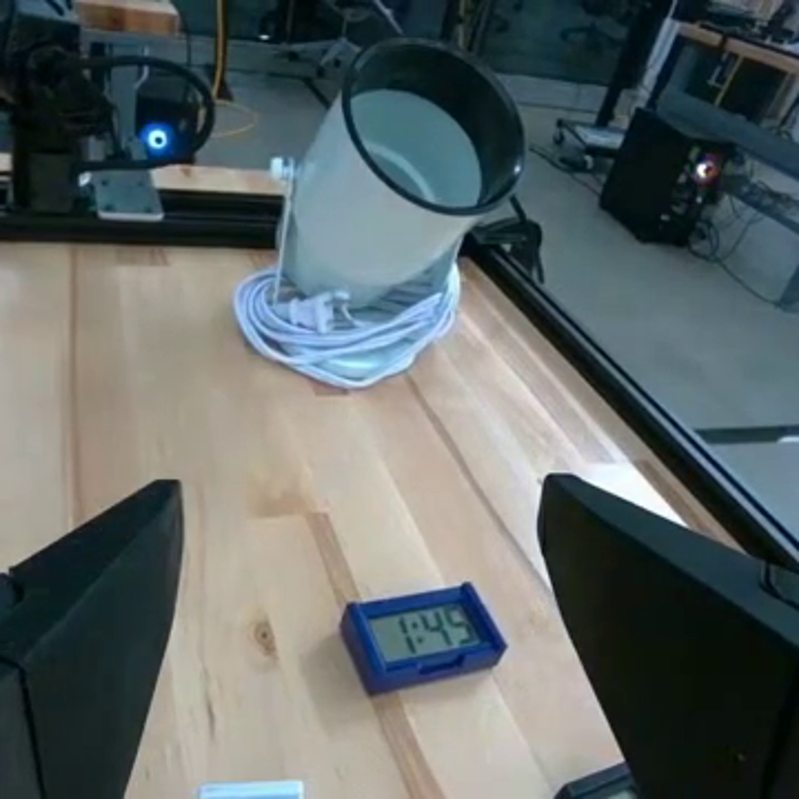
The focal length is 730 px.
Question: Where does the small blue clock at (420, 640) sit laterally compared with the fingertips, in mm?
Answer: Right 35 millimetres.

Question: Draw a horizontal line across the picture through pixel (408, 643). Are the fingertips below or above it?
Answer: Above.

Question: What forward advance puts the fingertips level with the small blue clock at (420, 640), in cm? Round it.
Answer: 15 centimetres.

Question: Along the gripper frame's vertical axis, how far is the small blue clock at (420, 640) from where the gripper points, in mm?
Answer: Down 147 millimetres.

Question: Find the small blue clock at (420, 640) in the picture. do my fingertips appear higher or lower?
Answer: Higher.

